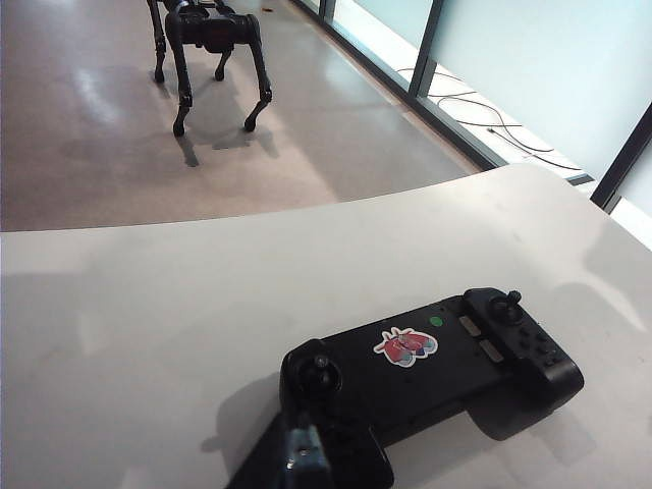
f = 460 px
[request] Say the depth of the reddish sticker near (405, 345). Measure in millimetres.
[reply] approx. 351 millimetres
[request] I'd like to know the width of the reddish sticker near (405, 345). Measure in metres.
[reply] approx. 0.036 metres
